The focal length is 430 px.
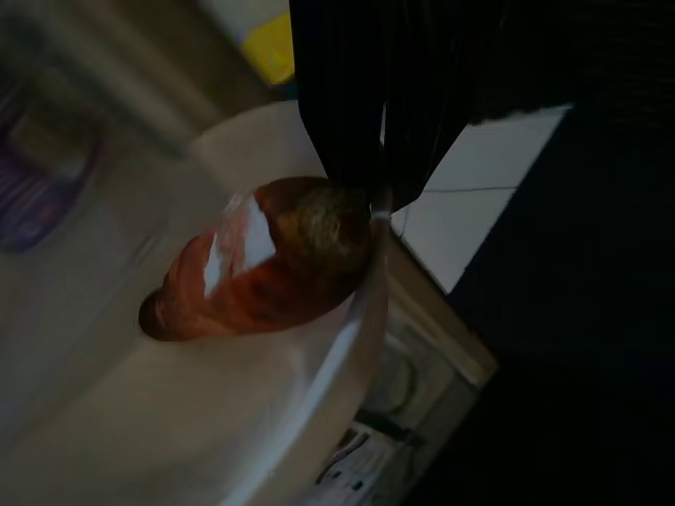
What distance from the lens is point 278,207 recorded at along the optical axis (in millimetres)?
89

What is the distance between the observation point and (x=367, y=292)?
89 millimetres

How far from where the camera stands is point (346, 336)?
0.334 ft

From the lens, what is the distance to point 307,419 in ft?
0.275

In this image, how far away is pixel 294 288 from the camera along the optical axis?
77 mm

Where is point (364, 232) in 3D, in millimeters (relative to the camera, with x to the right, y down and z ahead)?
(5, -3, 87)

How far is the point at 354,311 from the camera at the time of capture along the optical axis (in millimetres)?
97

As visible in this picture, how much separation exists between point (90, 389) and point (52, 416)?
0.022 meters

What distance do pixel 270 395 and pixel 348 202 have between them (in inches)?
2.76

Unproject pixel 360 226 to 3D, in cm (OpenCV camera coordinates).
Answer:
(0.4, -0.4, 8.6)

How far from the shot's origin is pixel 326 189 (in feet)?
0.278

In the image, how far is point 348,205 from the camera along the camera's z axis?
88 millimetres

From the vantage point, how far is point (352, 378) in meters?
0.098

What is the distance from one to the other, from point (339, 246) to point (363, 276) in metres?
0.014

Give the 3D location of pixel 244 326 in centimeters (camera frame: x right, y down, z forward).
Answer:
(-1.9, 1.6, 8.7)
